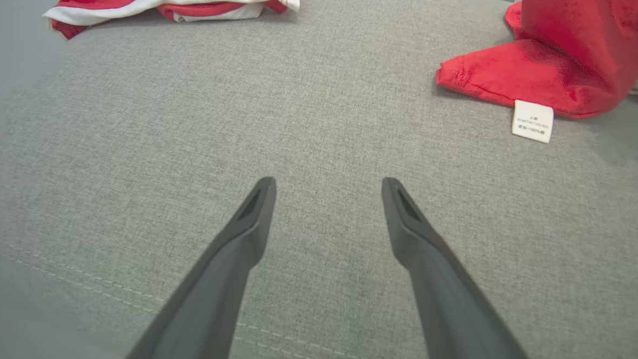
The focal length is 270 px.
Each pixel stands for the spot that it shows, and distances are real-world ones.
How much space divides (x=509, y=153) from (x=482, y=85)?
52 mm

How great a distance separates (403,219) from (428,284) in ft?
0.07

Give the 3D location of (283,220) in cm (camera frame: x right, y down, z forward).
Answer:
(-1.9, 2.2, 14.4)

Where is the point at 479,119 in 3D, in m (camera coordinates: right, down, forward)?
(0.111, -0.042, 0.182)

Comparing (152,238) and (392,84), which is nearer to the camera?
(152,238)

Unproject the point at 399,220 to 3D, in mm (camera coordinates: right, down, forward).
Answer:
(26, 13, 88)

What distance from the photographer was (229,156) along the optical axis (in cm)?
16.0

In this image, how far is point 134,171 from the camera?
0.508 ft

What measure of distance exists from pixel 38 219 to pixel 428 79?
26.7cm

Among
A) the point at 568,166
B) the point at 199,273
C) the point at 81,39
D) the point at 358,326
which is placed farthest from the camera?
the point at 81,39

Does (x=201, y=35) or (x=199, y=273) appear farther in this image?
(x=201, y=35)

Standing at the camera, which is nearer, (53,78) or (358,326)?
(358,326)

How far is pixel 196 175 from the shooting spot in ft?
0.51

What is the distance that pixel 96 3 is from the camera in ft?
0.79

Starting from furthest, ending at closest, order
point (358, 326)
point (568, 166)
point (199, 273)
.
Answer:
point (568, 166), point (358, 326), point (199, 273)

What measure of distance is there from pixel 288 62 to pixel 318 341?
18.5 cm

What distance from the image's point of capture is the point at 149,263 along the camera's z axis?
0.13m

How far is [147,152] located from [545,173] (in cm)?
24.6

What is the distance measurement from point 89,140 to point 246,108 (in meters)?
0.10

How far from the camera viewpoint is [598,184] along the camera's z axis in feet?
0.52

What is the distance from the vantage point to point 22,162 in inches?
6.10

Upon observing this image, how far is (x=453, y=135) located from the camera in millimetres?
174

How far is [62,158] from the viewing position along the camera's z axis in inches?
6.16
